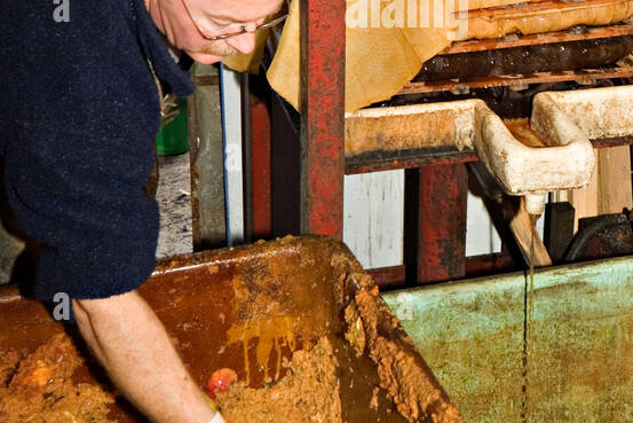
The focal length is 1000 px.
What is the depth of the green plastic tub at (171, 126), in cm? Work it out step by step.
Endpoints: (173, 97), (173, 156)
Real size: about 33.7 cm
Size in the image = 156 - 97 = 59 px
Distance from the camera = focal length * real size / size in the image = 1000 * 33.7 / 59 = 571.2 cm
